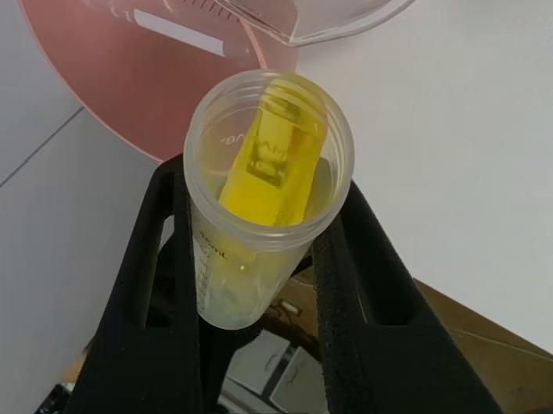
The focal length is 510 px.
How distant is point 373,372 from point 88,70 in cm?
26.5

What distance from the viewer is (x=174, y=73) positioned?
30.0 cm

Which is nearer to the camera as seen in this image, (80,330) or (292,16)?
(292,16)

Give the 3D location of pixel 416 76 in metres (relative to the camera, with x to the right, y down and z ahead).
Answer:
(0.068, -0.065, 0.260)

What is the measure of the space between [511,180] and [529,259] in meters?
0.06

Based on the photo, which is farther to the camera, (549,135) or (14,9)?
(14,9)

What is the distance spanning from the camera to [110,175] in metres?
0.55

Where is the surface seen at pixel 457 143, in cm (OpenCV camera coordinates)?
(9.4, -3.4, 28.0)

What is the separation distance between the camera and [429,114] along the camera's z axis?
0.901ft

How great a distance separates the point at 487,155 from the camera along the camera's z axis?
0.908 ft

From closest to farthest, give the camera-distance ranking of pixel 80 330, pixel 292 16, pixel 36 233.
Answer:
pixel 292 16 → pixel 36 233 → pixel 80 330

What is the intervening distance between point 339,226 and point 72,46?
23.4cm

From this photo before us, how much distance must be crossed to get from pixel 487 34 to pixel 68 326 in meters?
0.60

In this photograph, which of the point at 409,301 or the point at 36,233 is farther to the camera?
the point at 36,233

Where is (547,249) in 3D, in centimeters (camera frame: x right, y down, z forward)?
(15.0, 2.4, 30.6)

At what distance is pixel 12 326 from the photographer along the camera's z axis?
19.98 inches

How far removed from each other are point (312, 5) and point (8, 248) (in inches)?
15.79

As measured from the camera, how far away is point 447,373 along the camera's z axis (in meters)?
0.07

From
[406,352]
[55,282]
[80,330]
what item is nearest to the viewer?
[406,352]

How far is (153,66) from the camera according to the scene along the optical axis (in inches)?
11.75

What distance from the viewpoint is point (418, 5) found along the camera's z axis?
0.762ft

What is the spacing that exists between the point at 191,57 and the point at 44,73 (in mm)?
152

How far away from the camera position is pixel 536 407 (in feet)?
7.55
